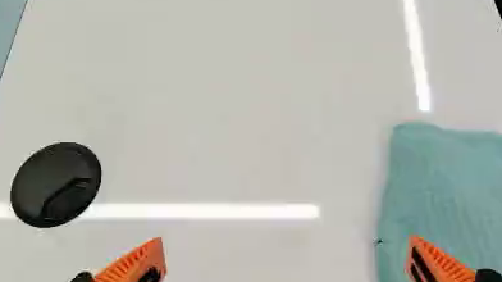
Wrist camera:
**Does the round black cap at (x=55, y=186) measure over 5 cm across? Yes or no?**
Yes.

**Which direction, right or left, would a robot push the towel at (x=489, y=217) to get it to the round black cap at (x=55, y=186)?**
Left.

